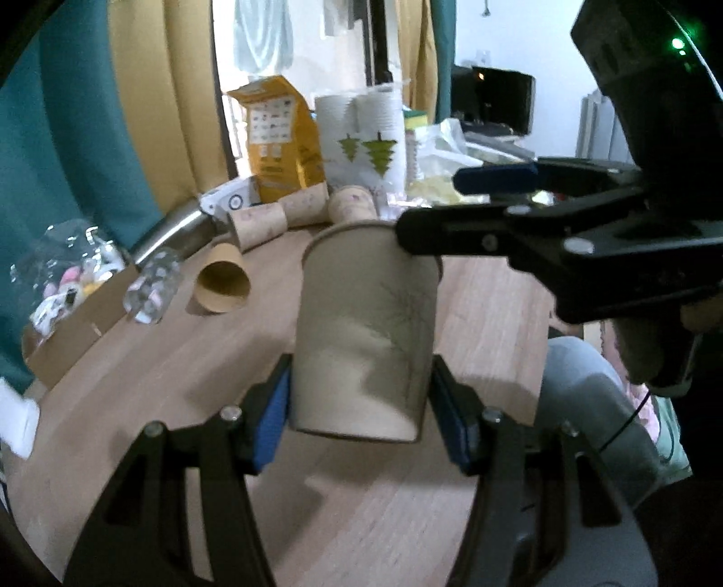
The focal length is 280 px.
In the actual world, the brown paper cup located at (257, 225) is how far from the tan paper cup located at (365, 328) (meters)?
0.350

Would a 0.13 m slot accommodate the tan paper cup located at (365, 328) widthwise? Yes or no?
Yes

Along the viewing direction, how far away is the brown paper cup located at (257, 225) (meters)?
0.386

